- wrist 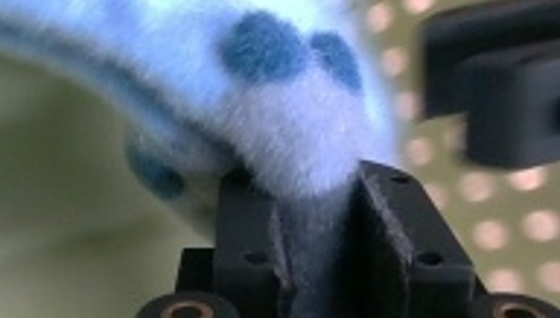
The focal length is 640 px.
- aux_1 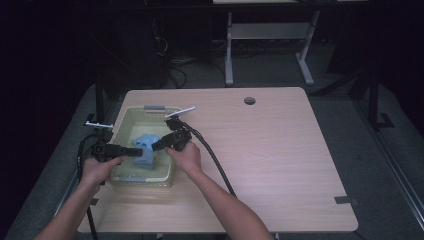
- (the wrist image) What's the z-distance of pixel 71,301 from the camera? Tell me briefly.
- Close to 0.157 metres.
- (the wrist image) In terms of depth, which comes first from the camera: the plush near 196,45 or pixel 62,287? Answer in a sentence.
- It's the plush near 196,45.
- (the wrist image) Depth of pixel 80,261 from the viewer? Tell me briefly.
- 0.161 metres from the camera.
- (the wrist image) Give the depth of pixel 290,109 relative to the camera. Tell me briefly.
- 0.083 metres or so.
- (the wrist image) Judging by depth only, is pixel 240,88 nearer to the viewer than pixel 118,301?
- yep
